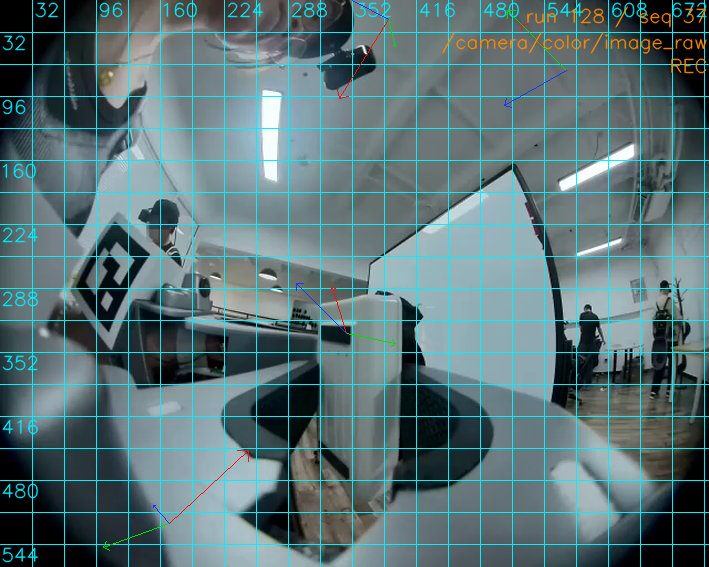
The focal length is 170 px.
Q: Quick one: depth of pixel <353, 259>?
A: It's 12.5 ft away.
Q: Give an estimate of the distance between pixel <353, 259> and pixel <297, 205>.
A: Close to 5.6 ft.
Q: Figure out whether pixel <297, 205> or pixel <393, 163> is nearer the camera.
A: It looks like pixel <393, 163> is nearer.
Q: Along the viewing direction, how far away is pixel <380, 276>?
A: Close to 4.1 ft.
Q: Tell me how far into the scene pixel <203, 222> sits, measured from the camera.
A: About 8.8 ft.
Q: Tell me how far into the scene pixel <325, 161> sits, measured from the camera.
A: Its depth is about 7.9 ft.
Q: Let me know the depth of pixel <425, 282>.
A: Roughly 2.6 ft.
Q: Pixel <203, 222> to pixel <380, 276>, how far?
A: Roughly 12.7 ft.
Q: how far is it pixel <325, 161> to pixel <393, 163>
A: 3.8 ft or so.
